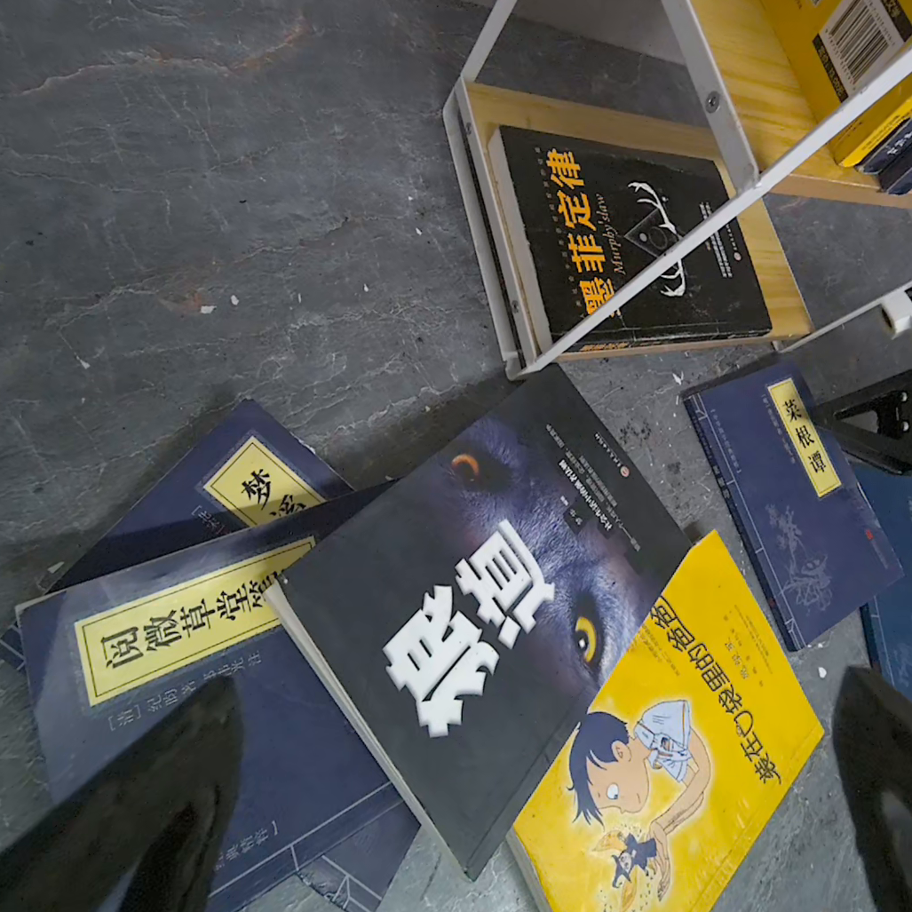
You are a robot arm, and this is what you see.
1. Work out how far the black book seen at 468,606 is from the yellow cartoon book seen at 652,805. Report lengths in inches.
Approximately 5.9 inches.
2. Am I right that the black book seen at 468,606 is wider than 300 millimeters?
No.
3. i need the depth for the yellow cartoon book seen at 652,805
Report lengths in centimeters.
Approximately 31.9 centimeters.
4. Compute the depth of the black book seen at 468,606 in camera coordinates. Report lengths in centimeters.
Approximately 28.9 centimeters.
